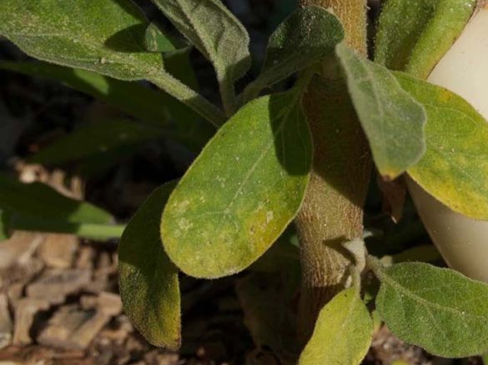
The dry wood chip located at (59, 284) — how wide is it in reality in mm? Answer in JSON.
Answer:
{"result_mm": 9}
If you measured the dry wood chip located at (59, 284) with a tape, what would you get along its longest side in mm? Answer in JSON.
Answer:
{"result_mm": 19}
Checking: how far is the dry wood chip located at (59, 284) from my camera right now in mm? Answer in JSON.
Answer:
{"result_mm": 536}
